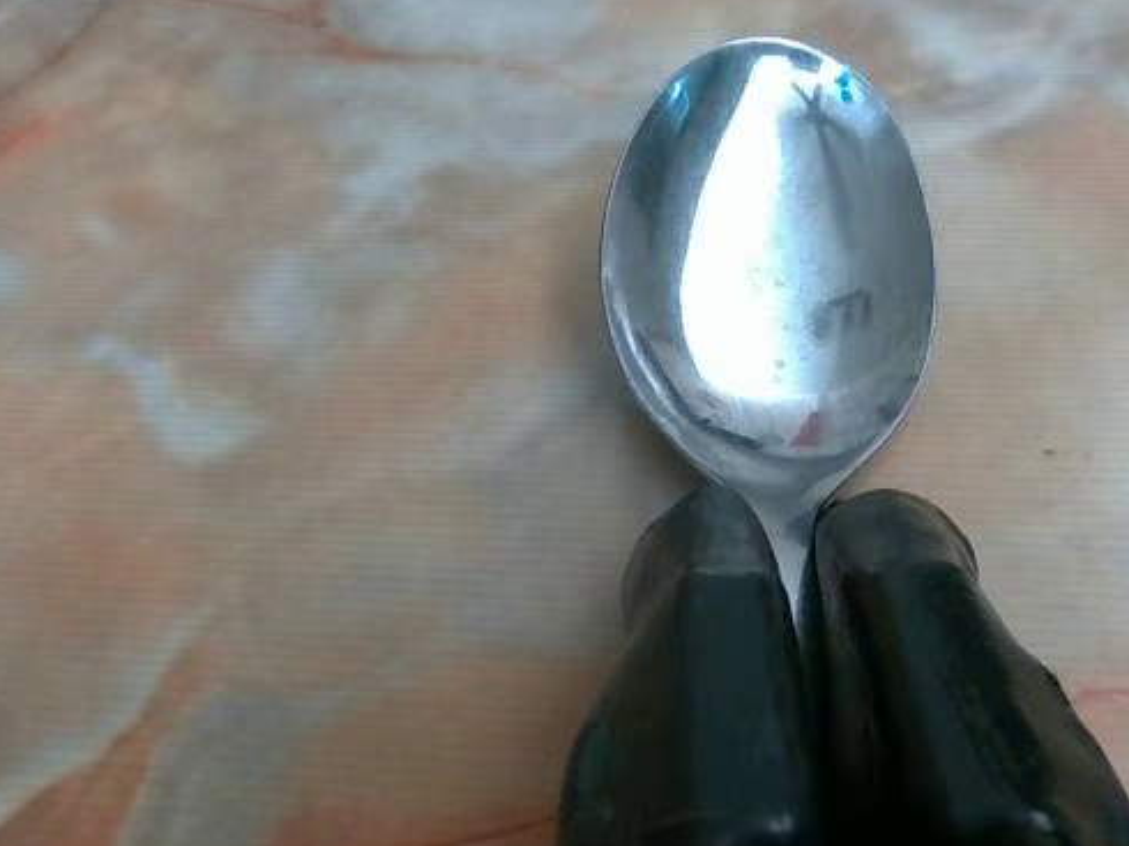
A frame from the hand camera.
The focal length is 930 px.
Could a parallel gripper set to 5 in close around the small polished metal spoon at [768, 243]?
yes
